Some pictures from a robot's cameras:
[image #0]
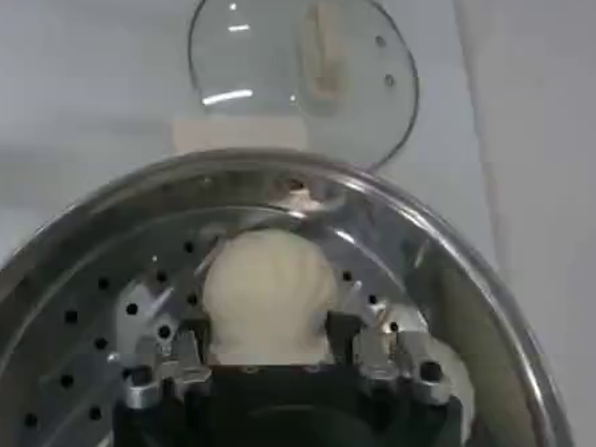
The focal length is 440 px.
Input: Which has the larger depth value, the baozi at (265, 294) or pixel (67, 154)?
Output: Pixel (67, 154).
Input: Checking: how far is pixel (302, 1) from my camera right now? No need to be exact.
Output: 22 inches.
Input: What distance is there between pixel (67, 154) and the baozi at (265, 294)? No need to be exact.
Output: 12 inches.
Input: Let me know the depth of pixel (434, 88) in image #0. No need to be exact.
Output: 23 inches.
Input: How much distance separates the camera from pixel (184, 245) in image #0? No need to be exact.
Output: 10 inches.
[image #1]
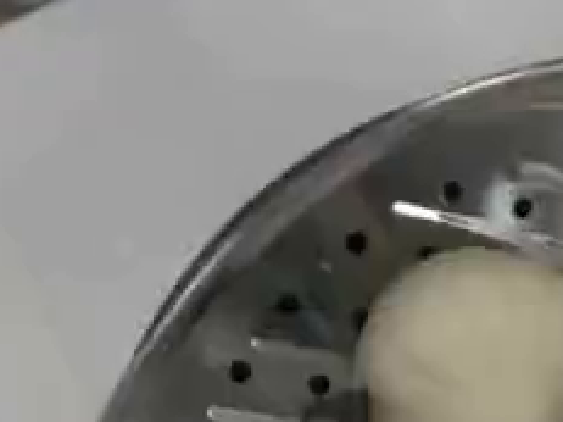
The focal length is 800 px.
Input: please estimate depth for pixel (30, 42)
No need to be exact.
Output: 16 inches.
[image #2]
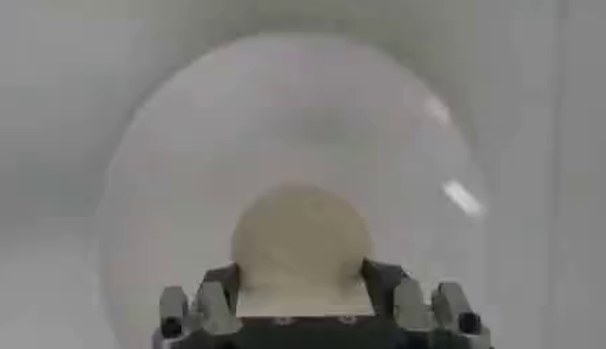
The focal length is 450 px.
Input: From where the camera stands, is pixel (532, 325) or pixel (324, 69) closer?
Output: Pixel (324, 69).
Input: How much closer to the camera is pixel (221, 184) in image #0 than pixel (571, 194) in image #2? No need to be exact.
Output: 8 inches.
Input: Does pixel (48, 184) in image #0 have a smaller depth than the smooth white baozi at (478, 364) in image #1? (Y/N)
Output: N.
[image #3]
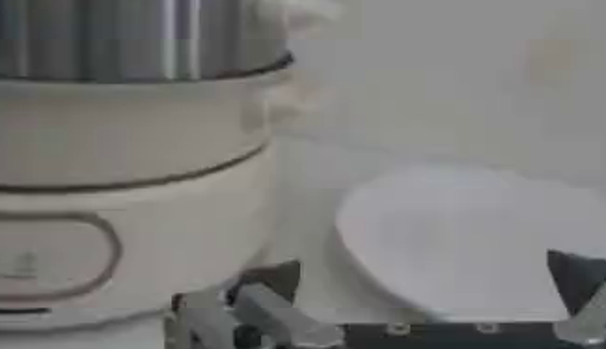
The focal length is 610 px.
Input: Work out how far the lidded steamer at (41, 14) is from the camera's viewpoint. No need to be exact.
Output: 12 inches.
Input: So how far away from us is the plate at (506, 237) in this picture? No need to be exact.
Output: 21 inches.
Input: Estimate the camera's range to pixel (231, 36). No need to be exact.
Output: 14 inches.
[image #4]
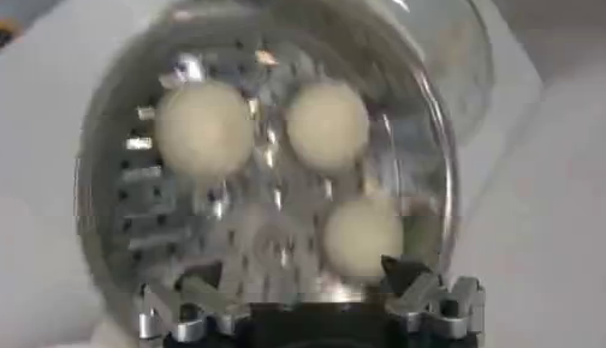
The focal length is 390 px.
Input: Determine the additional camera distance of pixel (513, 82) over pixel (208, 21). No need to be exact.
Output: 17 inches.
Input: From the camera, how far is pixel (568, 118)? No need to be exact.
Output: 26 inches.
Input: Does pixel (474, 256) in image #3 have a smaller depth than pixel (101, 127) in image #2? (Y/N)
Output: N.
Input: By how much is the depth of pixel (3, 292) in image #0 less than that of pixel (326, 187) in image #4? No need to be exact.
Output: 8 inches.
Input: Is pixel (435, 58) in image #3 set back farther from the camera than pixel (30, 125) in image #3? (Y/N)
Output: Y.
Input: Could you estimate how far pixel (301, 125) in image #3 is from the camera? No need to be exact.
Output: 31 inches.
